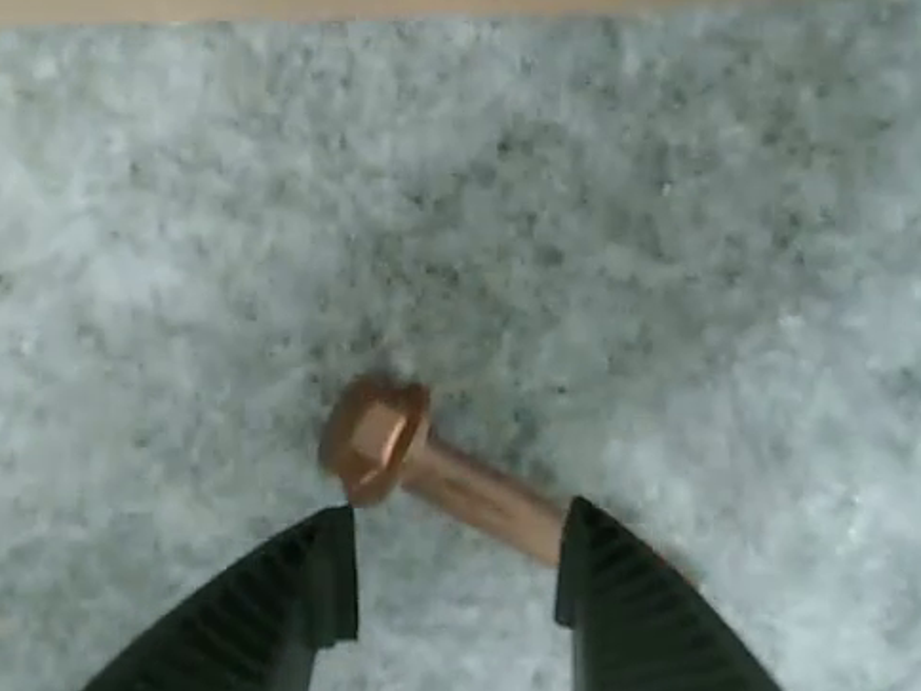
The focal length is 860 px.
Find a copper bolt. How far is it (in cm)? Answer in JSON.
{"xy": [377, 438], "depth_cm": 12.9}
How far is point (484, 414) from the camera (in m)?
0.145
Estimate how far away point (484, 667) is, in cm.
16.2
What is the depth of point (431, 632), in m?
0.158
